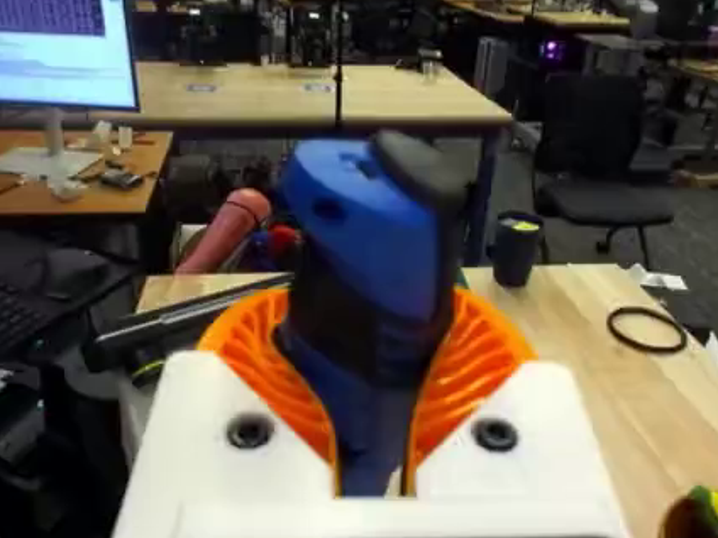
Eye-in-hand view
depth offset the surface at column 185, row 31 relative to the surface at column 498, row 395: 2547 millimeters
the surface at column 275, row 298 vs the surface at column 578, row 195 nearer: The surface at column 275, row 298
sensor-to-surface at column 356, row 337 distance: 140 millimeters
range to the surface at column 591, row 82: 2533 millimeters
the surface at column 373, row 322 observed depth: 137 millimeters
